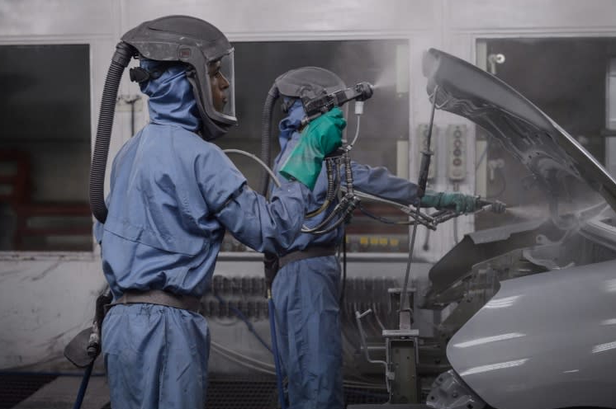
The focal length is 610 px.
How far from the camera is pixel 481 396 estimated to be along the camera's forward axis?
187 cm

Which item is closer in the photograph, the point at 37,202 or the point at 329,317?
the point at 329,317

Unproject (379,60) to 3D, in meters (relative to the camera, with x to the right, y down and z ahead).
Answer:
(0.54, -1.09, 4.64)

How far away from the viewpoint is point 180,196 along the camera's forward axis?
76.2 inches

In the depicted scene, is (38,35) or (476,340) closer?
(476,340)

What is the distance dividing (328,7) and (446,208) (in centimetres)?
189

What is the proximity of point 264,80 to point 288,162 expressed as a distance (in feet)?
12.2

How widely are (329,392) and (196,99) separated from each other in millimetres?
1752

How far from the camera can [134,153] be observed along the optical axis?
6.81 feet

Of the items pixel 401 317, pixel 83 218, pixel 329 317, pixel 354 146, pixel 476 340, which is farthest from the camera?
pixel 83 218

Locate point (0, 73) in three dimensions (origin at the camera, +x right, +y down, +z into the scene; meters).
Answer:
(-2.80, -1.19, 5.58)

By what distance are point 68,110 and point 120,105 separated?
2836 mm

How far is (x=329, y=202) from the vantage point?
2646 millimetres

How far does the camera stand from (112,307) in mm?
2028

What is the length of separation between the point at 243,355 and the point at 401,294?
2312mm

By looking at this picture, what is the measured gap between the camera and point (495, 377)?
6.13 ft

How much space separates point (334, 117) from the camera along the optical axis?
7.67ft

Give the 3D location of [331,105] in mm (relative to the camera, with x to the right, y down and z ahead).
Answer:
(94, -395, 2452)

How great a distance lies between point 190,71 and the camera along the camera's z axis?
2.06 meters

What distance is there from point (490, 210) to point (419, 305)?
26.0 inches

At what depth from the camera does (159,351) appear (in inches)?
75.2

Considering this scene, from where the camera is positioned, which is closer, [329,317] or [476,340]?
[476,340]

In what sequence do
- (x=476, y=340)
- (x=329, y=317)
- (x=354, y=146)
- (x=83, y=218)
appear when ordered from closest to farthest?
(x=476, y=340) → (x=329, y=317) → (x=354, y=146) → (x=83, y=218)
